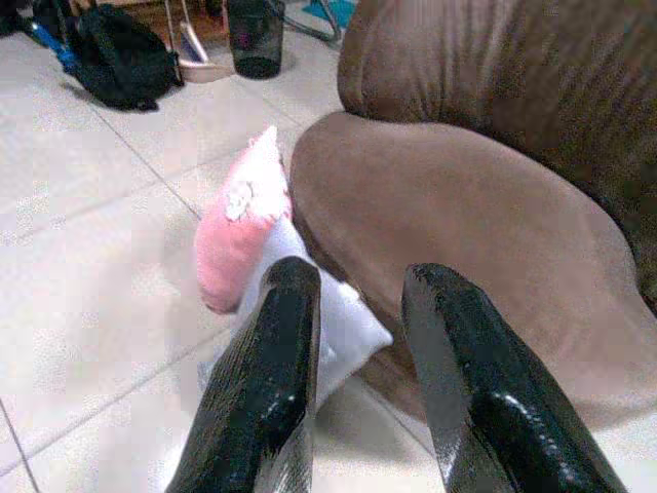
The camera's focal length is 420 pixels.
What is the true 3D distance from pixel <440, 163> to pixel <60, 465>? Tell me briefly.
Estimated: 86.3 centimeters.
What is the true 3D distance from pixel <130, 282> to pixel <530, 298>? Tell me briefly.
Estimated: 85.5 centimeters.
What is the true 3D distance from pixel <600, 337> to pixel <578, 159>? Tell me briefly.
Estimated: 39.3 centimeters.
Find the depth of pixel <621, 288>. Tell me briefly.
Close to 63.8 centimeters.
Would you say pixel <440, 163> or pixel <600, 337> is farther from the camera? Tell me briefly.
Pixel <440, 163> is more distant.
